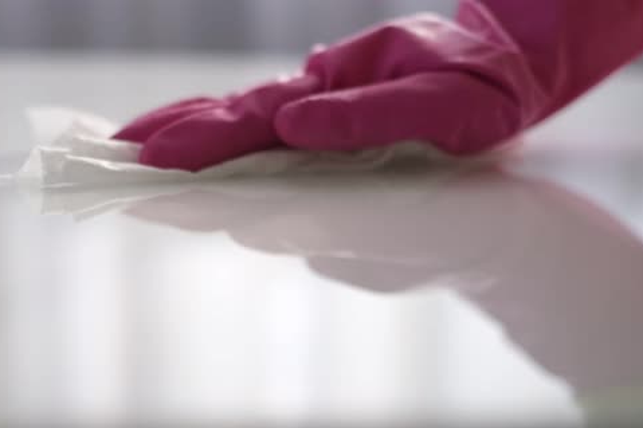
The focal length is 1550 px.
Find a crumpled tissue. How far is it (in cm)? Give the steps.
Pixel: (117, 160)
Opposite edges: (32, 152), (443, 156)
Size in the image = √((443 − 32)² + (156 − 152)²) = 411 px
True size ≈ 18.0 cm
Depth = focal length × true size / size in the image = 1550 × 18.0 / 411 = 67.9 cm
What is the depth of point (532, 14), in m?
0.720
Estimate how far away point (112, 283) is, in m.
0.527
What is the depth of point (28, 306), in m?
0.505
